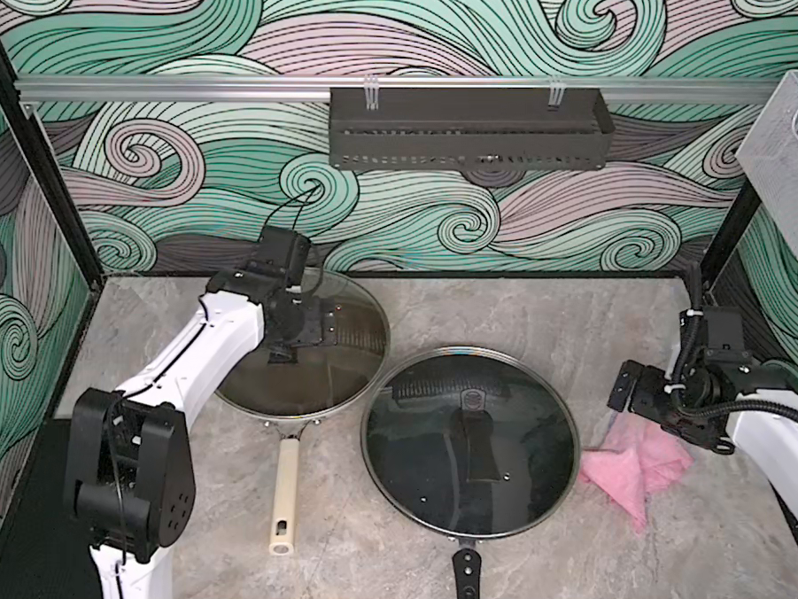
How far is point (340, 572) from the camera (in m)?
0.873
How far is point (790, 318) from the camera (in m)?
1.043
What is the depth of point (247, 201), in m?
1.163
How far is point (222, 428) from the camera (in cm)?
102.3
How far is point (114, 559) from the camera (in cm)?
55.9
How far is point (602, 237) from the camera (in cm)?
122.8
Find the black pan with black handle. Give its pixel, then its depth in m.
(468, 447), 1.062 m
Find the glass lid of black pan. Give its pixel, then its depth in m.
(469, 444), 1.062 m
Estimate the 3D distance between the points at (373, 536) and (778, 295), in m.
0.779
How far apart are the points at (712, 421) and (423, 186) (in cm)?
64.6
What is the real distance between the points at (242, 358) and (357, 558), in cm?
37.7
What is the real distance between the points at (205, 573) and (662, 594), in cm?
61.3
